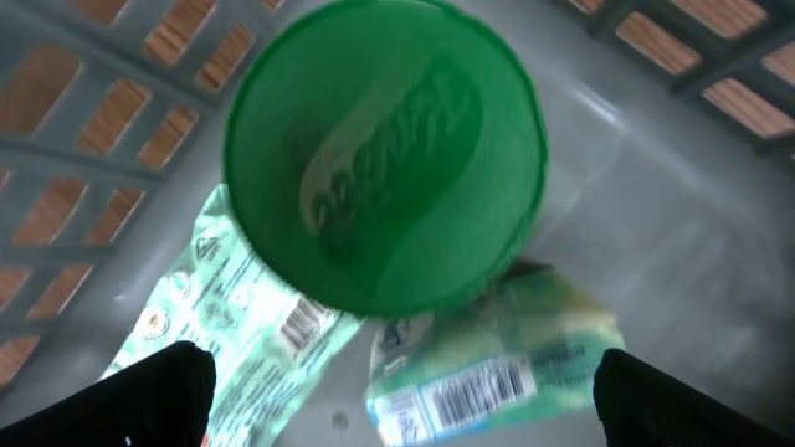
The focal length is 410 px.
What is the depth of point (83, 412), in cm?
6.2
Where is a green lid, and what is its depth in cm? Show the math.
Position in the image: (385, 155)
Opposite edges: (225, 158), (545, 158)
Size in the image = 545 - 225 = 320 px
Actual size ≈ 6.5 cm
Depth = focal length * actual size / size in the image = 410 * 6.5 / 320 = 8.3 cm
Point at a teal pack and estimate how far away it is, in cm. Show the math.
Position in the image: (487, 366)
Opposite edges: (368, 388), (615, 324)
Size in the image = sqrt((615 - 368)^2 + (388 - 324)^2) = 255 px
Actual size ≈ 7.4 cm
Depth = focal length * actual size / size in the image = 410 * 7.4 / 255 = 11.9 cm
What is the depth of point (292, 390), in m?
0.144
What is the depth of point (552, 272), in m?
0.153
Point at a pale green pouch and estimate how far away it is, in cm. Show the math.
Position in the image: (221, 304)
Opposite edges: (161, 278), (317, 381)
Size in the image = sqrt((317 - 161)^2 + (381 - 278)^2) = 187 px
Actual size ≈ 6.9 cm
Depth = focal length * actual size / size in the image = 410 * 6.9 / 187 = 15.1 cm
